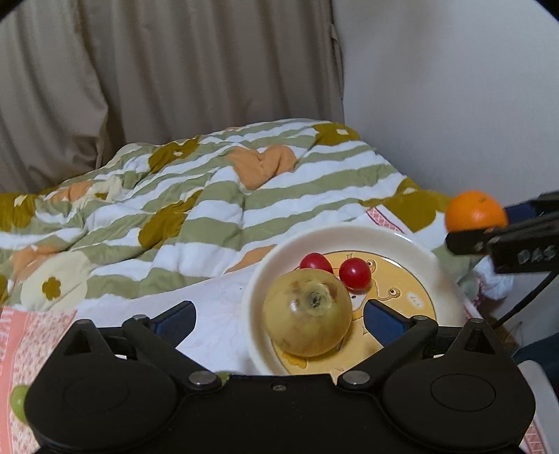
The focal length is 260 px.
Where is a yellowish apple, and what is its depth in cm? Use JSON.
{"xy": [306, 313], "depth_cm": 17.8}
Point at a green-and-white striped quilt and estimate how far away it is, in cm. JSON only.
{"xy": [217, 196], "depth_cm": 64.0}
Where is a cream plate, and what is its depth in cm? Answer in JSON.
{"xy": [412, 244], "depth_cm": 24.9}
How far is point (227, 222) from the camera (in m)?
0.597
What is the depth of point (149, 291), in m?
0.455
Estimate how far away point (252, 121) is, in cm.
123.3
